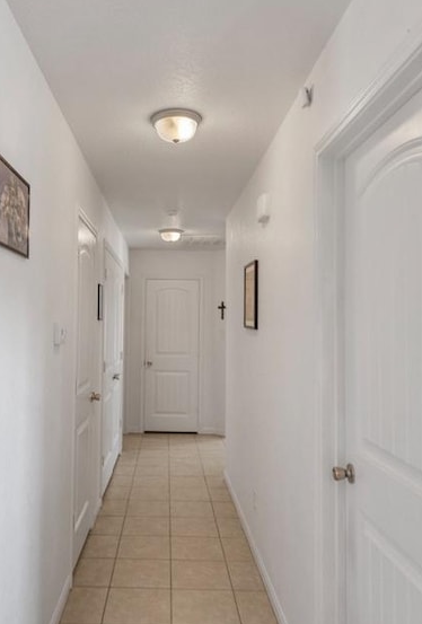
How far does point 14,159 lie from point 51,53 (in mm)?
487

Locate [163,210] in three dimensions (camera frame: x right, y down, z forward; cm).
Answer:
(-43, -89, 449)

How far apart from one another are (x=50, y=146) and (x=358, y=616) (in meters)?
2.09

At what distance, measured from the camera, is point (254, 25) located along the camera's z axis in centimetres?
170

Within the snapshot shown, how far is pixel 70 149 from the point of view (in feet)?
8.49

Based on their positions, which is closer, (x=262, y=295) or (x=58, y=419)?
(x=58, y=419)

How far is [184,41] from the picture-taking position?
1778 millimetres

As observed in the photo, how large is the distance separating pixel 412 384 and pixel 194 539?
248 cm

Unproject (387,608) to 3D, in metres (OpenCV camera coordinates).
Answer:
(0.49, 0.84, 1.58)

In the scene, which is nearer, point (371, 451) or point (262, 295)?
point (371, 451)

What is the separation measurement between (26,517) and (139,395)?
16.2 feet

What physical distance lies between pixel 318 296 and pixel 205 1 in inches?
40.9

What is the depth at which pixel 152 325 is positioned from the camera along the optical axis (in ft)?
22.4

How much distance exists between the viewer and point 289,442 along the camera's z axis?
240 centimetres

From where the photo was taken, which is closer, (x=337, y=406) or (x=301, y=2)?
(x=301, y=2)

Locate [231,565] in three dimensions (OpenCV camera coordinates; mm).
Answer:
(108, 1458, 3103)

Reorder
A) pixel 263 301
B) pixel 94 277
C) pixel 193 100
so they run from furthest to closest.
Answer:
pixel 94 277
pixel 263 301
pixel 193 100

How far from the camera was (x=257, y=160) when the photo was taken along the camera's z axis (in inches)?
126

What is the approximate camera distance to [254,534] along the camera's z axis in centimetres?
328

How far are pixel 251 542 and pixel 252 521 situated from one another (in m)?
0.12

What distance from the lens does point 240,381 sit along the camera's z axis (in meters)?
3.98

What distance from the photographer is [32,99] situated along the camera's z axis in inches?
72.4

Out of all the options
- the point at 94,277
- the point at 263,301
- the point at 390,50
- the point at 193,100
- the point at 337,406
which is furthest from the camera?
the point at 94,277
